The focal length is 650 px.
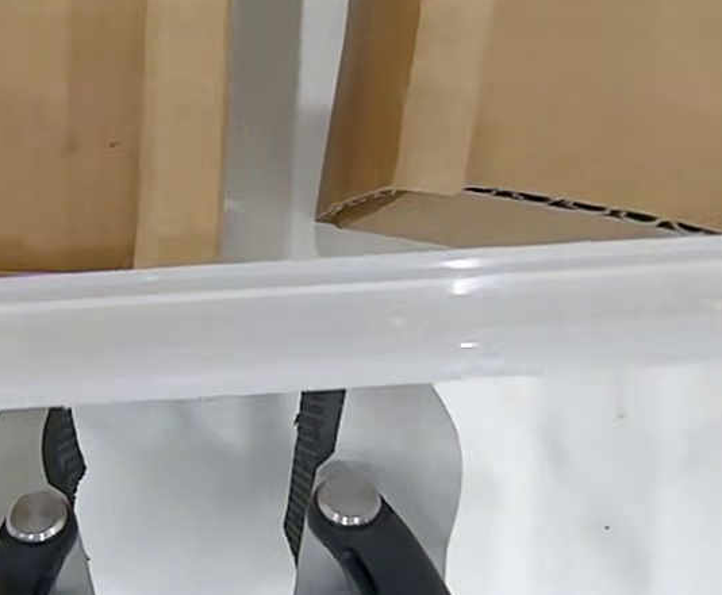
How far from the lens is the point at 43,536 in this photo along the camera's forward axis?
76 mm

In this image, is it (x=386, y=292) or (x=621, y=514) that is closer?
(x=386, y=292)

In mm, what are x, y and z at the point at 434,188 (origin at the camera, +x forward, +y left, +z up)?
(80, -8, 13)

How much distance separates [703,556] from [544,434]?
54 millimetres

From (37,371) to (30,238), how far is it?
0.253ft

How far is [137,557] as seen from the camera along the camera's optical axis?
14.0 centimetres

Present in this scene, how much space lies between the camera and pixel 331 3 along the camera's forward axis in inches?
5.60

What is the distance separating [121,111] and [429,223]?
0.222ft

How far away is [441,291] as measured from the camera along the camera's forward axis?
7.0 centimetres

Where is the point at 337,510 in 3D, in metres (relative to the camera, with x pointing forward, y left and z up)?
(0.078, 0.004, -0.026)

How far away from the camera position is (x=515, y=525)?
15.6 cm

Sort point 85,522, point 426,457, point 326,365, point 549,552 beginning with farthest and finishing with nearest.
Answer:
point 549,552
point 85,522
point 426,457
point 326,365

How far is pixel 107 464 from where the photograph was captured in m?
0.137

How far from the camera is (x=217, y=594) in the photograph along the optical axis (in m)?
0.144

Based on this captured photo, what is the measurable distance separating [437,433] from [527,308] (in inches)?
1.07

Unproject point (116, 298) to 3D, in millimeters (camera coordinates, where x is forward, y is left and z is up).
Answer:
(64, 26, 0)

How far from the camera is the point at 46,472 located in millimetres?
89

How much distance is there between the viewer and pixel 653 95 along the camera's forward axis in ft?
0.497

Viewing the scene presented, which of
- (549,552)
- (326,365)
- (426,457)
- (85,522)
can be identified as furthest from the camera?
(549,552)

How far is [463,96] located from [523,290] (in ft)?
0.084

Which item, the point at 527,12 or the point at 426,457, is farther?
the point at 527,12

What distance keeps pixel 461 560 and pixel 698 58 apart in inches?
4.90

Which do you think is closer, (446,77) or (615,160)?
(446,77)
